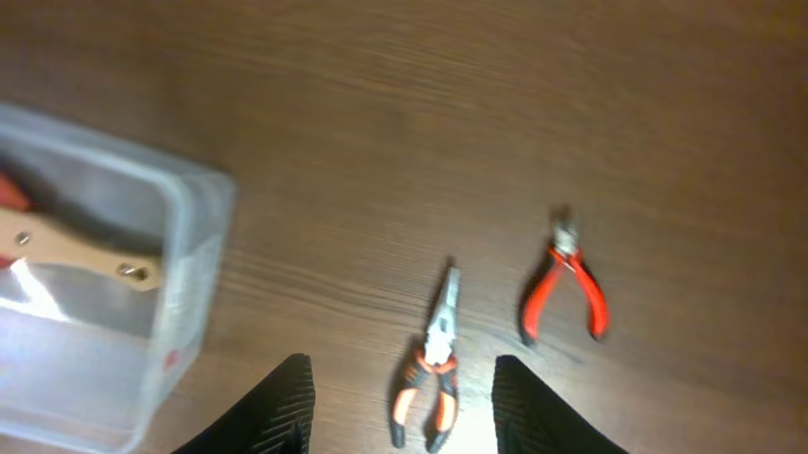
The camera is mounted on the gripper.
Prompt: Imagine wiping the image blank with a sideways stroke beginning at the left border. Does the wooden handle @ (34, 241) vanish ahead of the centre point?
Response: yes

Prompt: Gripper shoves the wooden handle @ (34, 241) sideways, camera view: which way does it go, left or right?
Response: left

